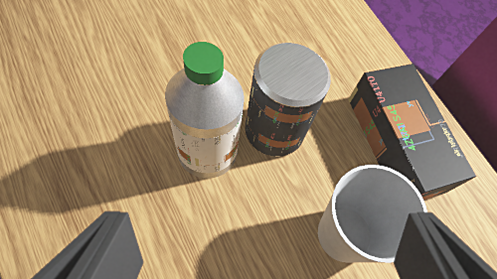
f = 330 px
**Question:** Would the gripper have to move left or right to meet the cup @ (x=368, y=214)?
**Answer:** right

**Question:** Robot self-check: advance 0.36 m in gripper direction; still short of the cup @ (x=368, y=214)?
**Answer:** no

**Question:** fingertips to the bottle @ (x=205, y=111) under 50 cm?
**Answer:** yes

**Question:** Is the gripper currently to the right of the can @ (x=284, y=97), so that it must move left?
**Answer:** no

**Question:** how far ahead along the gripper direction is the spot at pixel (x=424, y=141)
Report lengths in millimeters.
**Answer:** around 278 mm

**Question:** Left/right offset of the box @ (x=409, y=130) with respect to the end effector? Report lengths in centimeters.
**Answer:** right 15.7 cm

